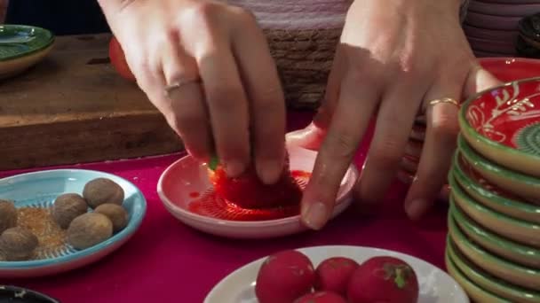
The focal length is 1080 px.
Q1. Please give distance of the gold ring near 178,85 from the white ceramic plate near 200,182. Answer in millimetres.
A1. 124

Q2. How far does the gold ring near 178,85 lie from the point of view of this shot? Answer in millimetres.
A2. 551

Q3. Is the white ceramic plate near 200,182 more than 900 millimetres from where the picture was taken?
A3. no

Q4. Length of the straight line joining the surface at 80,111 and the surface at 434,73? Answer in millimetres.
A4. 254

